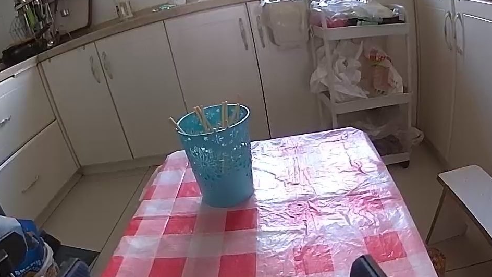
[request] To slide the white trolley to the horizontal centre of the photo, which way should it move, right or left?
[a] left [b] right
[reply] a
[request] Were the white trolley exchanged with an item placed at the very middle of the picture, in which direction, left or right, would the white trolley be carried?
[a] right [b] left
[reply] b
